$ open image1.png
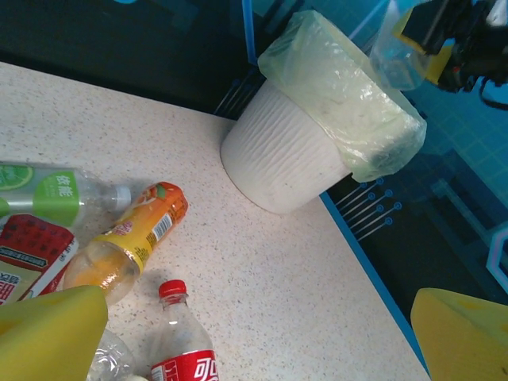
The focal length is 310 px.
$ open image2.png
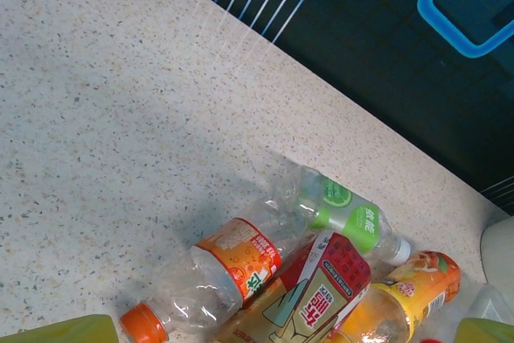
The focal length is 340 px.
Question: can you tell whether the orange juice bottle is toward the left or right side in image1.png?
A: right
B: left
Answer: B

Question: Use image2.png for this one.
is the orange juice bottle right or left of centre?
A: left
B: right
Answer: B

